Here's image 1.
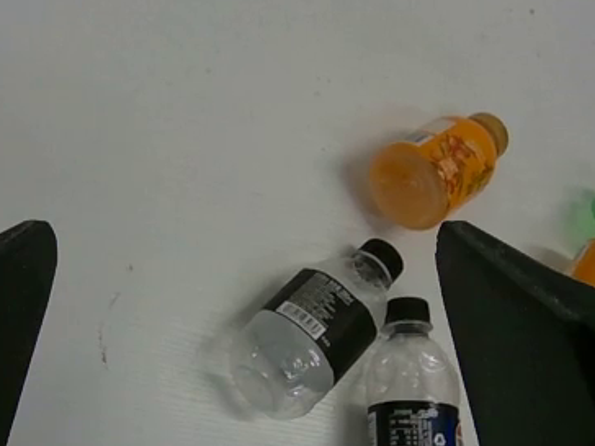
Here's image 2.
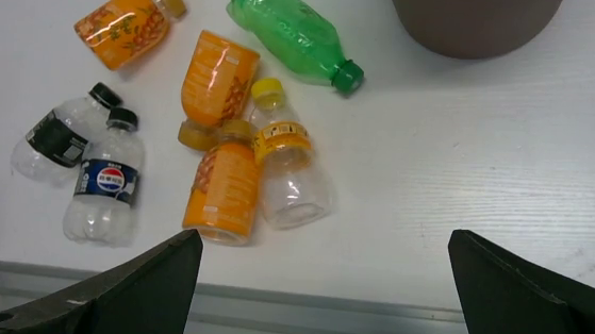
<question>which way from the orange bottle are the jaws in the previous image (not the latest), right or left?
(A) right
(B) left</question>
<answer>B</answer>
